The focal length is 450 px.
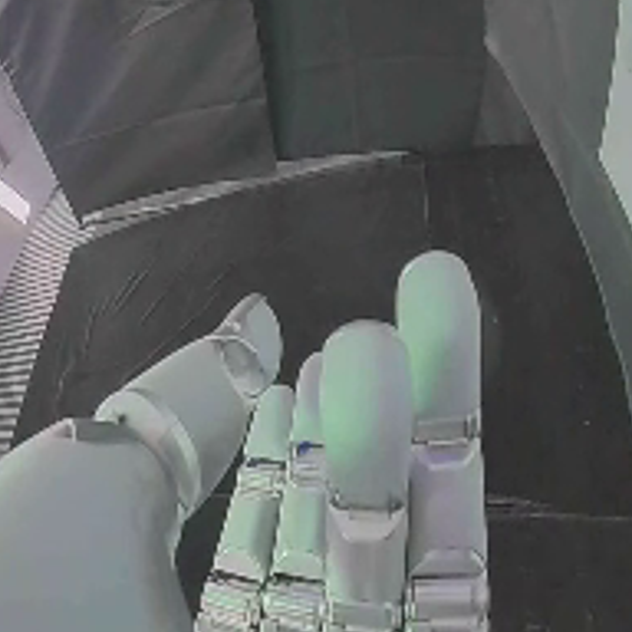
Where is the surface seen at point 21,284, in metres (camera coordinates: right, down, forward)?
(-0.842, -0.124, 1.150)

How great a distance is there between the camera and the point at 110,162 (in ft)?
3.81

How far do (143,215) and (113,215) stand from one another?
10.7 centimetres

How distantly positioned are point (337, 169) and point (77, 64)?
67.2 cm

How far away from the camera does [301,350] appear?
0.89m

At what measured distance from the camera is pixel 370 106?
1165 mm

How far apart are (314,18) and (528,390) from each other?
0.76 metres

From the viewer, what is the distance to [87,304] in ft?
3.41

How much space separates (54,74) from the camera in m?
0.98

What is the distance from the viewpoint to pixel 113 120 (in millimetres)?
1087

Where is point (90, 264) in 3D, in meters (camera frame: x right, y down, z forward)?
(-0.592, -0.138, 1.134)

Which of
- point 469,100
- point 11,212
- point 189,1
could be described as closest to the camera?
point 189,1

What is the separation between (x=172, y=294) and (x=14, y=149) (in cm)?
146.9

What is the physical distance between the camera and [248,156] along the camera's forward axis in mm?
1201

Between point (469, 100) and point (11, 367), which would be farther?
point (469, 100)

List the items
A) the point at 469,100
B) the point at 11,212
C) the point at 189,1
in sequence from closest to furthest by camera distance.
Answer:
the point at 189,1 < the point at 469,100 < the point at 11,212

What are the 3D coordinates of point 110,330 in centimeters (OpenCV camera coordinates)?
(-46.7, 1.1, 97.3)

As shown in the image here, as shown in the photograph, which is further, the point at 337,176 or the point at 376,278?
the point at 337,176

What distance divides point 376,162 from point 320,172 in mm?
145

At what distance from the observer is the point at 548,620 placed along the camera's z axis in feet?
2.08

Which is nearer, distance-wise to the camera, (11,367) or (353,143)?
(11,367)

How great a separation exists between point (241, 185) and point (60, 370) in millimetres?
612

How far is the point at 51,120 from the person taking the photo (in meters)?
1.05
